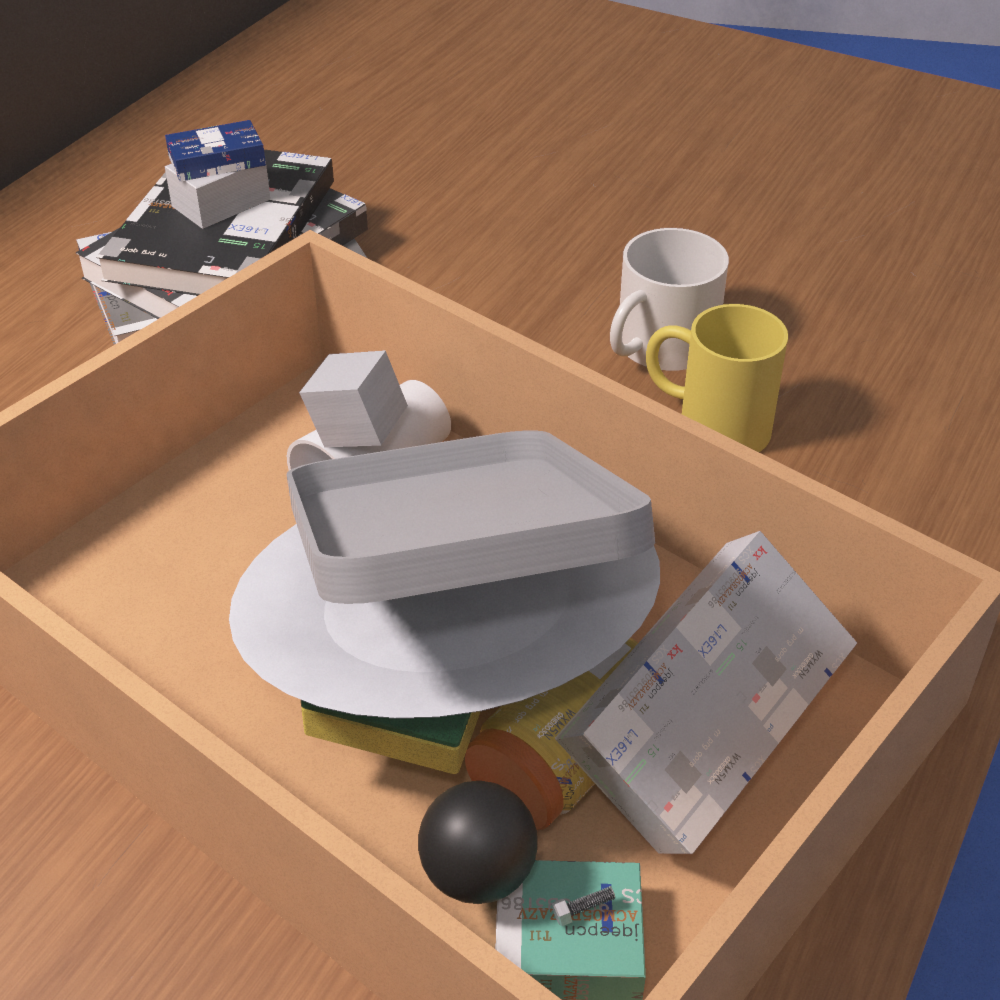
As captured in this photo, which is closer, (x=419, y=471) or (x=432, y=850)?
(x=432, y=850)

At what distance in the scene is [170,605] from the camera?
1003 millimetres

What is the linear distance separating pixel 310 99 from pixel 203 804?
95.6 centimetres

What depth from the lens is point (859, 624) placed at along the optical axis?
3.122 ft

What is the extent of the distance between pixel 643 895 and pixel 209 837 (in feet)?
0.842

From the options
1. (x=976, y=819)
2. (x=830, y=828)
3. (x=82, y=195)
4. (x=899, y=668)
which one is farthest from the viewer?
(x=976, y=819)

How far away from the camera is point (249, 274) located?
1.095 meters

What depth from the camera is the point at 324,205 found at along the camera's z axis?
1288 millimetres

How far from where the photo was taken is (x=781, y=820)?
873mm

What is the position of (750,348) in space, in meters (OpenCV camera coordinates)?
(0.198, -0.120, 1.127)

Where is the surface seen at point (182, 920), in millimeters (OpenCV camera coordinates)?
(-184, 244, 827)

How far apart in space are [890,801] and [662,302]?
45.7cm

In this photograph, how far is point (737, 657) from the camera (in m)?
0.848

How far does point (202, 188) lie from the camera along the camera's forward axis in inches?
46.93

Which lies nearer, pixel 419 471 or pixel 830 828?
pixel 830 828

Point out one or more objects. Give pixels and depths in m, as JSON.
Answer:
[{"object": "ball", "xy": [477, 842], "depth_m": 0.761}, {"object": "tray", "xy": [459, 508], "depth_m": 0.868}]

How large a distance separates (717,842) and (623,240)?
66.3 cm

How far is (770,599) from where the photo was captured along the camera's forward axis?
0.867 metres
